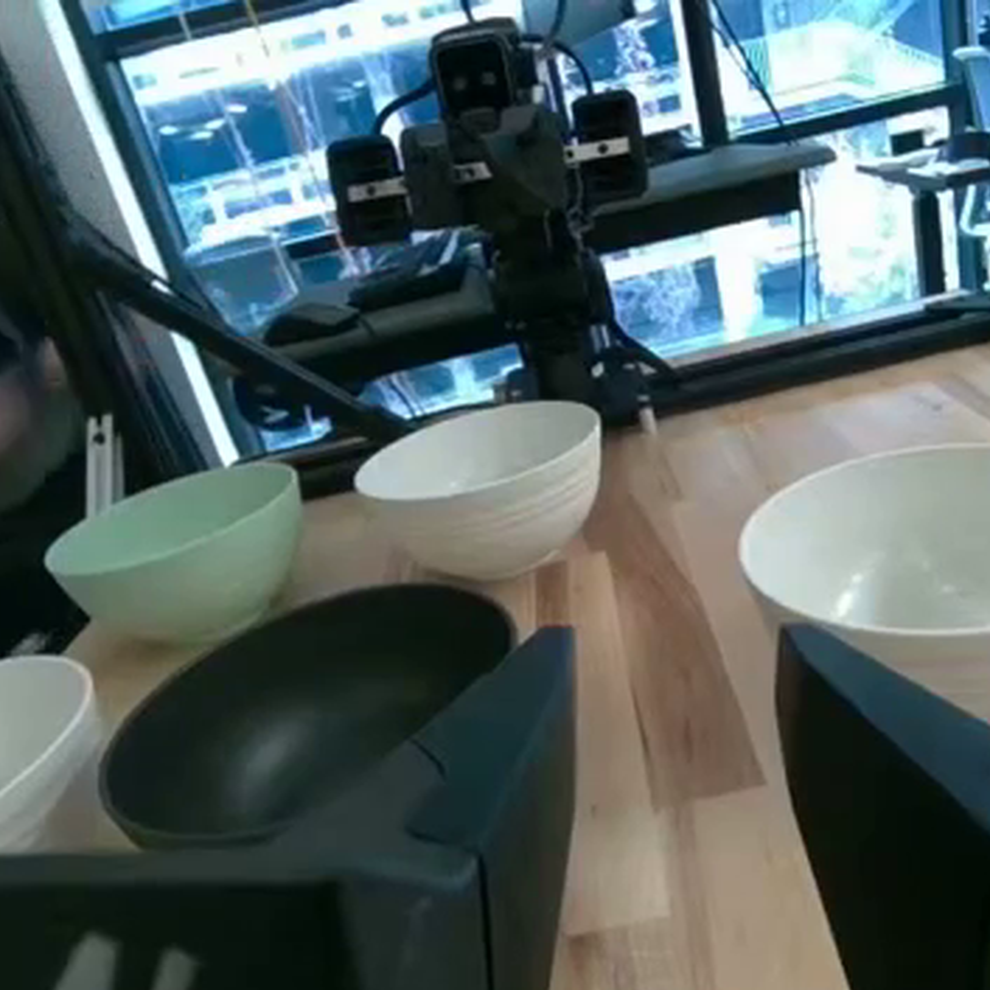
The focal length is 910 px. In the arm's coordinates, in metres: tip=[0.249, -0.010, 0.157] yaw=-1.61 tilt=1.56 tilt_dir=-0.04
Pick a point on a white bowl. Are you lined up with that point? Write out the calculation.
White bowl: at (966, 556)
Going straight down, the gripper lands: below the picture
Offset right in the picture ≈ 0.127 m
Offset up in the picture ≈ 0.273 m
Picture right, in the arm's axes = (cos(yaw), sin(yaw)) = (cos(-1.61), sin(-1.61)) = (-0.039, -0.999)
Picture up, in the arm's axes = (-sin(yaw), cos(yaw)) = (0.999, -0.039)
Move = offset right × picture right + offset up × picture up = 0.127 × (-0.039, -0.999) + 0.273 × (0.999, -0.039) = (0.268, -0.138) m
Goal = tip + move = (0.249, -0.010) + (0.268, -0.138) = (0.517, -0.148) m
Length of the move = √(0.268² + (-0.138)²) = 0.301 m
Lined up (within 0.02 m)? 0.301 ≥ 0.02, so no
